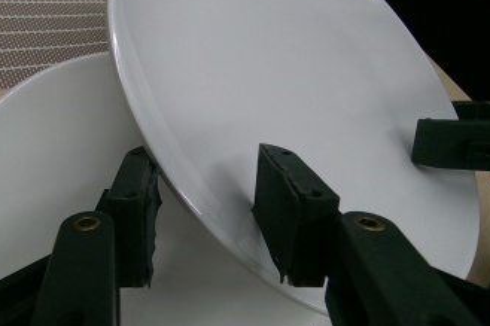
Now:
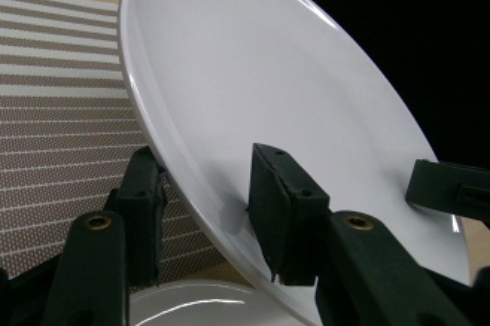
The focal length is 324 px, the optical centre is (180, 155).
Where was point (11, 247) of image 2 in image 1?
out of view
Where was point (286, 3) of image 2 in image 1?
out of view
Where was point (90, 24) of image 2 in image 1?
out of view
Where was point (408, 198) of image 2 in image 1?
moved
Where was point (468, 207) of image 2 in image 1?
moved
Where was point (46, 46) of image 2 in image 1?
out of view
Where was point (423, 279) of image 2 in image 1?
on the gripper
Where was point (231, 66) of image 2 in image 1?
out of view
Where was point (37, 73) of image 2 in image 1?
out of view
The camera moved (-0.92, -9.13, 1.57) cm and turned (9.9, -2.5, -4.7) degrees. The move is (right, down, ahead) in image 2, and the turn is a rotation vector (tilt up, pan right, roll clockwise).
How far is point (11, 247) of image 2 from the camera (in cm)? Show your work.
Match in image 1: out of view, so can't triangulate
Depth ≈ 16.6 cm
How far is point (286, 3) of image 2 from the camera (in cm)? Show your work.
Match in image 1: out of view, so can't triangulate
Depth ≈ 18.9 cm
